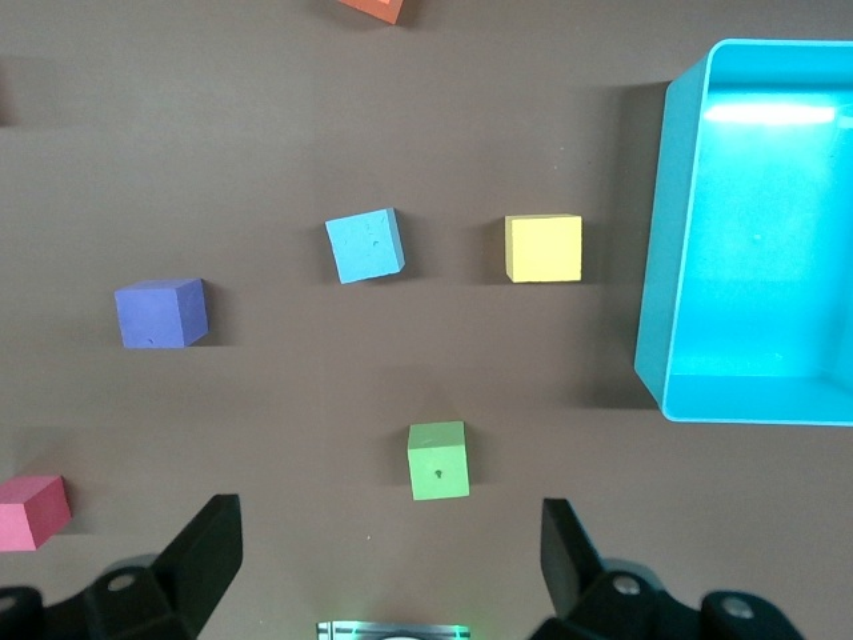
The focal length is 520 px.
Is the gripper's aim off the light-blue block at (365, 239) by no more than 5 cm? Yes or no? Answer: No.
how far is the light-blue block at (365, 239) in front of gripper along the direction its pointing
(Unit: centimeters) Just the number. Answer: 33.2
